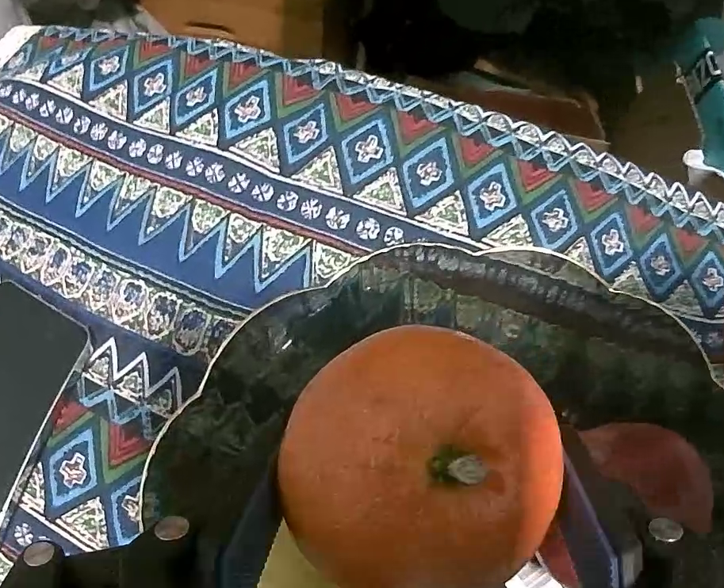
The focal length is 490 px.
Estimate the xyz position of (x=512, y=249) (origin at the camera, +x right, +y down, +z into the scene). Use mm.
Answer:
(77, -23, 240)

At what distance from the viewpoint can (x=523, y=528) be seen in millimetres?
78

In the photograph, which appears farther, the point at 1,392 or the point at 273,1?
the point at 273,1

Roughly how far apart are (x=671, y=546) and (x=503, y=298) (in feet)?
0.570

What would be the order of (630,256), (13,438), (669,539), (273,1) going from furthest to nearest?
(273,1)
(630,256)
(13,438)
(669,539)

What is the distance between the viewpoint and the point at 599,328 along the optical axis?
21.6cm

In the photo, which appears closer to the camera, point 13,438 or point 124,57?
point 13,438

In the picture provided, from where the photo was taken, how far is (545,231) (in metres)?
0.243

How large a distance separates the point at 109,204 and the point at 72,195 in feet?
0.090

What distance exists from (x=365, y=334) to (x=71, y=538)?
16.7cm

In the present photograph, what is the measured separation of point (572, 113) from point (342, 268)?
21.18 inches

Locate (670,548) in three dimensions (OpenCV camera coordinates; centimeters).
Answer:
(5.0, 4.3, 6.1)

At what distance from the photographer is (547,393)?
21.2 cm

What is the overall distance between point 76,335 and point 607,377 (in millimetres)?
256

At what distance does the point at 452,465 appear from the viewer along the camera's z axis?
77 millimetres

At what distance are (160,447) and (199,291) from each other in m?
0.094

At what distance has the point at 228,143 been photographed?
248 millimetres

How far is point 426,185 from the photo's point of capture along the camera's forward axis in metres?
0.248

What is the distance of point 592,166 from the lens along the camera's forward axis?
253mm

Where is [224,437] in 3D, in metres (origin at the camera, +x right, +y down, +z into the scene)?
(-0.059, 0.060, 0.195)

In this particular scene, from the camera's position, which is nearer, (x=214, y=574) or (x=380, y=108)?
(x=214, y=574)

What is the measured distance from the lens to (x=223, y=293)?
228mm

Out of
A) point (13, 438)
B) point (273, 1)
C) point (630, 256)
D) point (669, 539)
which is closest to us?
point (669, 539)
